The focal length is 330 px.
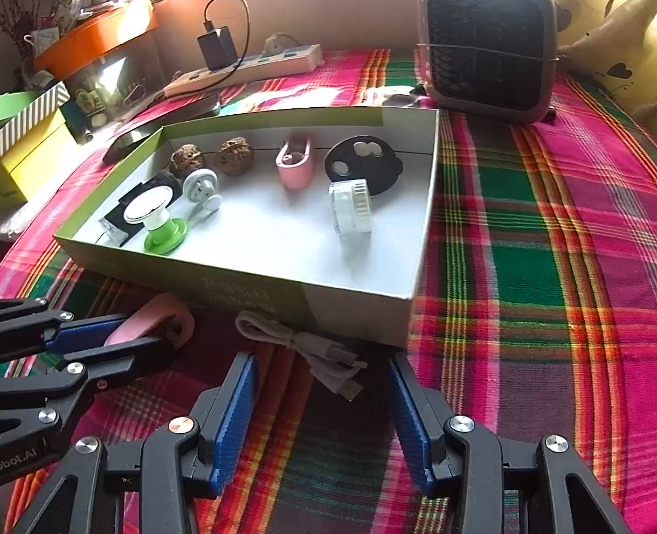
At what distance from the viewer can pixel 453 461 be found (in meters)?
0.07

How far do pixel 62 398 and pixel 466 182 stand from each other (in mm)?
236

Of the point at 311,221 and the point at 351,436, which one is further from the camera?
the point at 311,221

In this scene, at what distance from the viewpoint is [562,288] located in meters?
0.13

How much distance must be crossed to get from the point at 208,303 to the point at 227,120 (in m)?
0.16

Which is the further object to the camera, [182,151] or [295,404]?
[182,151]

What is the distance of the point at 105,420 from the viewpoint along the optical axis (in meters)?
0.12

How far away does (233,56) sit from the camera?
43.2cm

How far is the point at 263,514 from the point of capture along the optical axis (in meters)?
0.10

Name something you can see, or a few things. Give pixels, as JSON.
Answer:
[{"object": "grey cable", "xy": [304, 347]}]

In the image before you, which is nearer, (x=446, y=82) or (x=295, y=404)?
(x=295, y=404)

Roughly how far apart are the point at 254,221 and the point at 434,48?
0.20 m

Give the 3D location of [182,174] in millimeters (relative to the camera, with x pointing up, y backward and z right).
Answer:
(72, -231, -111)

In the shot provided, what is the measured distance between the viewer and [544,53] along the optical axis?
0.17m

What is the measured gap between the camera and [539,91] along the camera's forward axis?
19.6 centimetres

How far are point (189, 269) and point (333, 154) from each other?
0.352 feet

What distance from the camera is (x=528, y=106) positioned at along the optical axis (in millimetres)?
210

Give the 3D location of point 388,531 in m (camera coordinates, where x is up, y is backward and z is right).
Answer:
(-0.090, -0.086, 0.021)
